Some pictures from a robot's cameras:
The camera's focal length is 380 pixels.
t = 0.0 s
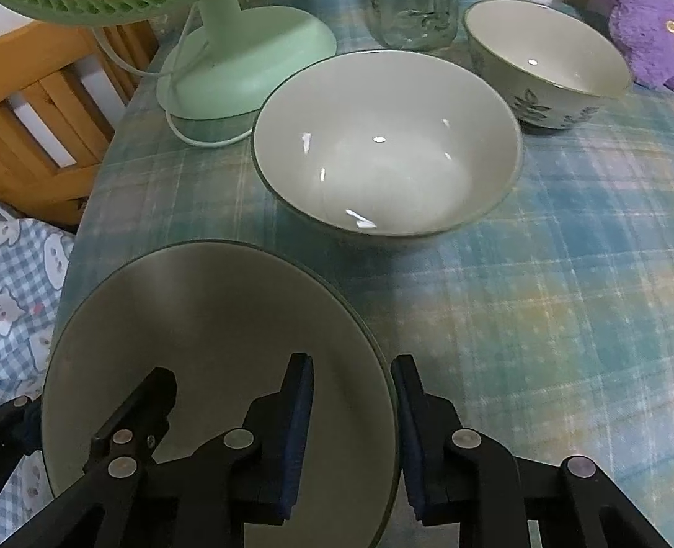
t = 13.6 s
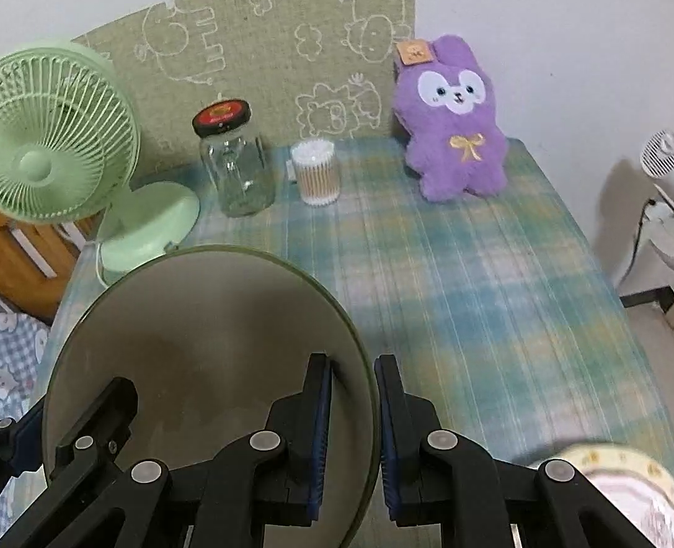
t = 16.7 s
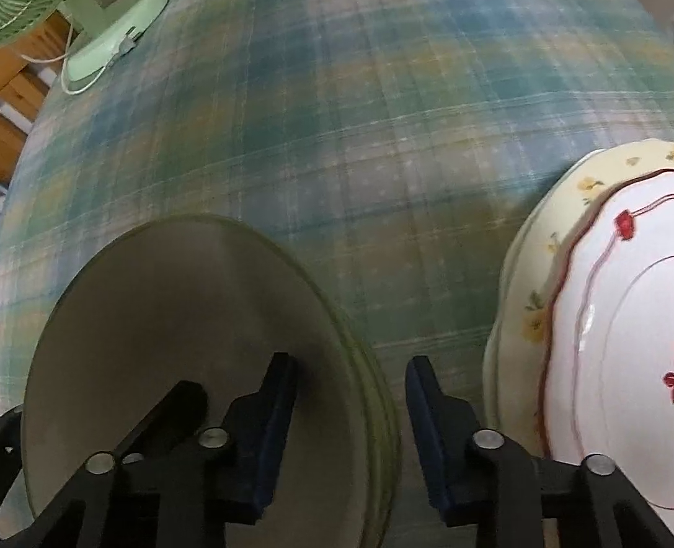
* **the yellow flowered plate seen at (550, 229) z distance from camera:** 128 mm
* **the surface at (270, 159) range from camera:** 223 mm
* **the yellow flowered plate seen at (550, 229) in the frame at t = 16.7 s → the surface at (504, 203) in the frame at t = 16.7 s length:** 54 mm
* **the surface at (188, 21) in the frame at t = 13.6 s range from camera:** 397 mm
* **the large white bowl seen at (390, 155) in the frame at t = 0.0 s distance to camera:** 213 mm
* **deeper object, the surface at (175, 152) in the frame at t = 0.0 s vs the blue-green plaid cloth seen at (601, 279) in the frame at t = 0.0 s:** The surface at (175, 152) in the frame at t = 0.0 s
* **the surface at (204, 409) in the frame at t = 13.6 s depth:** 159 mm
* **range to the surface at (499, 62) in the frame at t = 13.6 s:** 466 mm
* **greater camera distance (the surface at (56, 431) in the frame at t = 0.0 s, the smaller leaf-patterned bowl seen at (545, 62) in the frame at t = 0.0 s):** The smaller leaf-patterned bowl seen at (545, 62) in the frame at t = 0.0 s
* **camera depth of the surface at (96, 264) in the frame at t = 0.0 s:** 229 mm
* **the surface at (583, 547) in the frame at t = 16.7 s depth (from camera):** 46 mm
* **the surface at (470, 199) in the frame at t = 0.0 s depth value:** 183 mm
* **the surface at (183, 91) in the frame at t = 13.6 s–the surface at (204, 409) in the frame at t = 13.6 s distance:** 484 mm
